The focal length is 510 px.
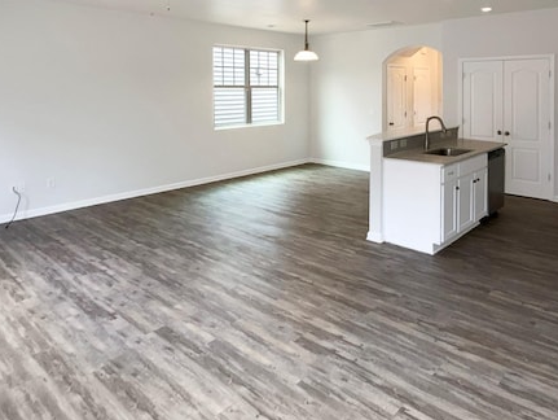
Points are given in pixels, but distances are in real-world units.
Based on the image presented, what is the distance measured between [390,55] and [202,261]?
19.7ft

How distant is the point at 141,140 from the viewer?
7.65m

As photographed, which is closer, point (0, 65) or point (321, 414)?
point (321, 414)

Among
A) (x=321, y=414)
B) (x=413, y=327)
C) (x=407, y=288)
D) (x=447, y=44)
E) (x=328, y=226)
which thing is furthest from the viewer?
(x=447, y=44)

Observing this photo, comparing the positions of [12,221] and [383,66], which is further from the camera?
[383,66]

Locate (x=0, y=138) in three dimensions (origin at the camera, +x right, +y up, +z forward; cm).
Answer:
(-328, 84, 609)

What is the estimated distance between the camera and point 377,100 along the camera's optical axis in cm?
939

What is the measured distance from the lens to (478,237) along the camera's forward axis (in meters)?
5.31

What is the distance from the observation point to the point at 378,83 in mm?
9333

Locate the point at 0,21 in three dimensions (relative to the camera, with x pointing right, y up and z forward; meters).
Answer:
(-3.17, 2.14, 5.91)

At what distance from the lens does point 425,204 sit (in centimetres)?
482

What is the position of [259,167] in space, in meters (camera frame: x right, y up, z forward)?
(-0.36, 0.79, 9.71)

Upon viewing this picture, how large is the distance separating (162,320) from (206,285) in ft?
2.23

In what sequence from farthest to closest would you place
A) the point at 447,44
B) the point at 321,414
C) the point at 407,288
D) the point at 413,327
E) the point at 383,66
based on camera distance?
the point at 383,66 > the point at 447,44 > the point at 407,288 > the point at 413,327 > the point at 321,414

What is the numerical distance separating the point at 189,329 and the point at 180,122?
5.38 m

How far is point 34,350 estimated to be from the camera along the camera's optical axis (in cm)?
309

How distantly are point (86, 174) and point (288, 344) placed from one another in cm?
493

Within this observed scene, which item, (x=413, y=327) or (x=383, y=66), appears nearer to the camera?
(x=413, y=327)

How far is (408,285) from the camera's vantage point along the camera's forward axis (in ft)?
13.3

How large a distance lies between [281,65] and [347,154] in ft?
7.05

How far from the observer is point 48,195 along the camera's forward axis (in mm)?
6680

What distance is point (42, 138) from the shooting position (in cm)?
648

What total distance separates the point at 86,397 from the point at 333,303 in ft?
5.93
